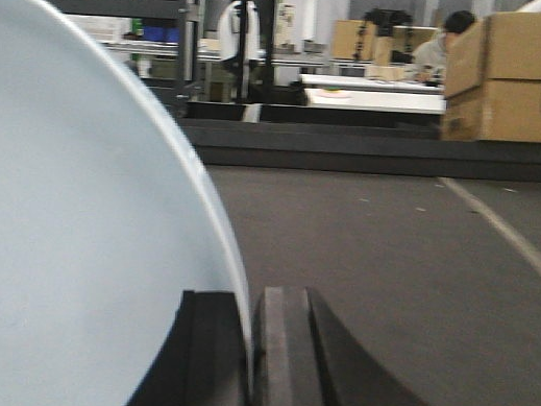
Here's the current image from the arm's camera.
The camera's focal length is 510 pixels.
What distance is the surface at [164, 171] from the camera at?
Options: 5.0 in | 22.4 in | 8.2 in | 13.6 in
5.0 in
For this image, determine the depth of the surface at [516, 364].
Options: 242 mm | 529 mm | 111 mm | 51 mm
529 mm
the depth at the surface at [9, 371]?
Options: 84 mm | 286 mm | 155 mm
155 mm
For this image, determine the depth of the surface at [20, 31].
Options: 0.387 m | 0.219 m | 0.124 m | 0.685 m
0.124 m
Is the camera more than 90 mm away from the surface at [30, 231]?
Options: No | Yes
Yes
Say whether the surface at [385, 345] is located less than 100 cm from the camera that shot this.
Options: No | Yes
Yes
